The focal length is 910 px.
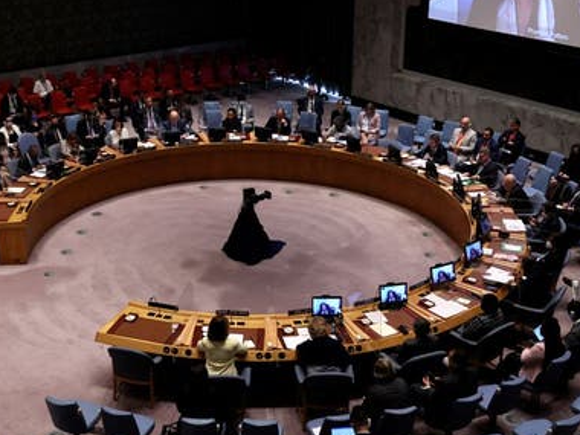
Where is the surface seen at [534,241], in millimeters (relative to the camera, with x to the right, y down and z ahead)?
(3397, 339, 12588)

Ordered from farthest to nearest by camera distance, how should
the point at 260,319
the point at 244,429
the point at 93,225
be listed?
the point at 93,225, the point at 260,319, the point at 244,429

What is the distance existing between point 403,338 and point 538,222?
14.7 ft

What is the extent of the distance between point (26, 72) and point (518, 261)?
45.5ft

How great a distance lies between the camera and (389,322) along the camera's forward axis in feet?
32.9

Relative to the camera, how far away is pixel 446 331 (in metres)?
10.0

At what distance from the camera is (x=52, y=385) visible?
33.3ft

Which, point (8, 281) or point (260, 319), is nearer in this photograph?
point (260, 319)

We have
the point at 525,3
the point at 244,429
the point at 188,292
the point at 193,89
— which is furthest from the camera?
the point at 193,89

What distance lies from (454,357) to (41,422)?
431 cm

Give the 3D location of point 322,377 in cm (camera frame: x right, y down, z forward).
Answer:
(33, 159, 903)

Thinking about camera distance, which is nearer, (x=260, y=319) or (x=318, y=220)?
(x=260, y=319)

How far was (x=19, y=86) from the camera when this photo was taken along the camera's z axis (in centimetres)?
2084

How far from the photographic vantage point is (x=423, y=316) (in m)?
10.1

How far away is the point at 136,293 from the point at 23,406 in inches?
115

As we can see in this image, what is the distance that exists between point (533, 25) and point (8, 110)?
10789 mm

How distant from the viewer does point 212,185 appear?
54.7 ft

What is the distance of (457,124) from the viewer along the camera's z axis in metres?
17.5

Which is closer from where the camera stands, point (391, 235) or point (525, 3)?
point (391, 235)

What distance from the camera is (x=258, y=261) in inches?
528

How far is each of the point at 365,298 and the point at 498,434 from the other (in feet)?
11.4

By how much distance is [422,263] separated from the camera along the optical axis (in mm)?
13435

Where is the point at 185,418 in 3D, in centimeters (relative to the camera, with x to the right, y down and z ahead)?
(-95, 184, 834)
